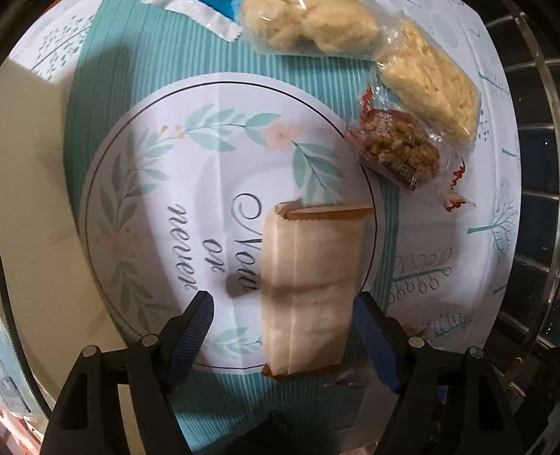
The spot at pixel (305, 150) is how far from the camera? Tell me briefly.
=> Close to 0.129 m.
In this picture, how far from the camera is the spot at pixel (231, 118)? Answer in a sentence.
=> The depth is 0.120 m.
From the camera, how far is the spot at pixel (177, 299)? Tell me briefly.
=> Looks like 0.136 m.
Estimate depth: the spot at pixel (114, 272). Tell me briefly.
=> Maybe 0.127 m.
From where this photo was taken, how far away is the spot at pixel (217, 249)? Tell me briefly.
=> 0.134 m.
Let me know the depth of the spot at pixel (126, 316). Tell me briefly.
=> About 0.134 m from the camera.
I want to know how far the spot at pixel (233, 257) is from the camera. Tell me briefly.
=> Depth: 0.136 m.
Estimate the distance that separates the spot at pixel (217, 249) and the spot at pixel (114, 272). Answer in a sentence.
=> I get 0.080 m.
